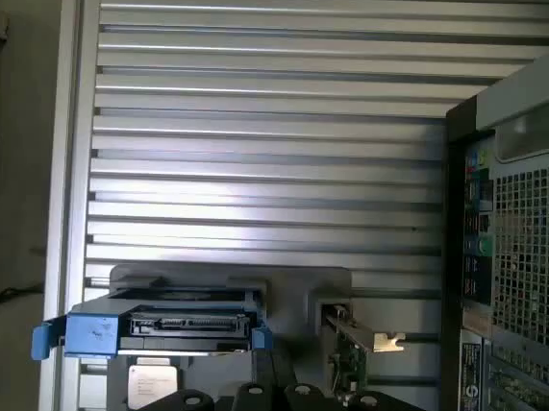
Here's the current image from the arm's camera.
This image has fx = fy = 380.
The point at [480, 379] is 0.8 inches above the tabletop.
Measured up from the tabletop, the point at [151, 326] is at 6.2 inches.
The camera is 13.8 inches above the tabletop.
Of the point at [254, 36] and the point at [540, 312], the point at [254, 36] is lower.
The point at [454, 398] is 0.8 inches above the tabletop.
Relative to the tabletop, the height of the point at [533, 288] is 3.9 inches.
